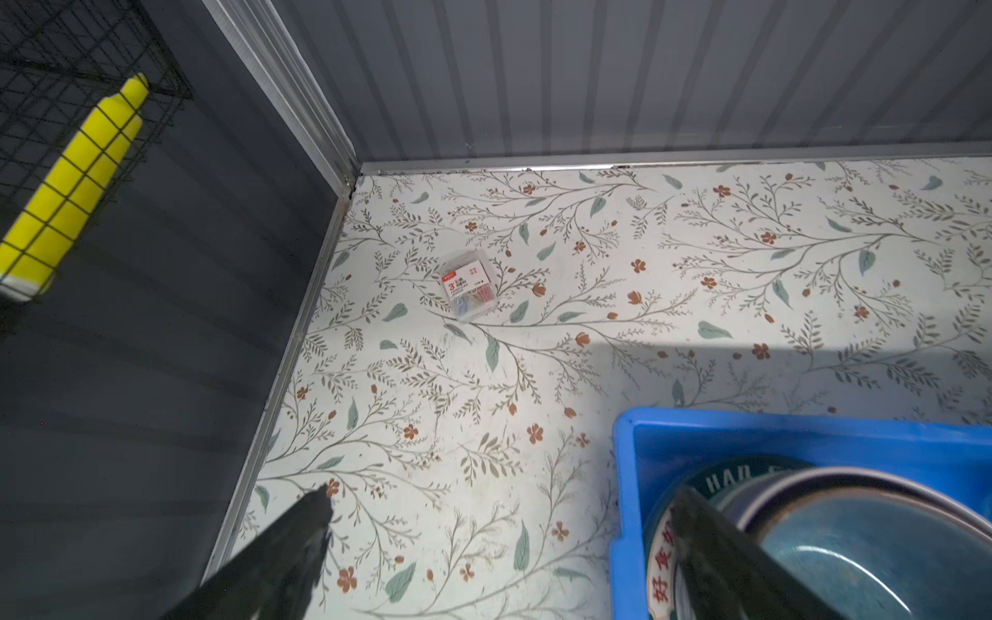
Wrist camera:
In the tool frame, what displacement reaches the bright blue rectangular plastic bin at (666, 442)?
5.2 inches to the right, then 4.6 inches down, then 5.2 inches forward
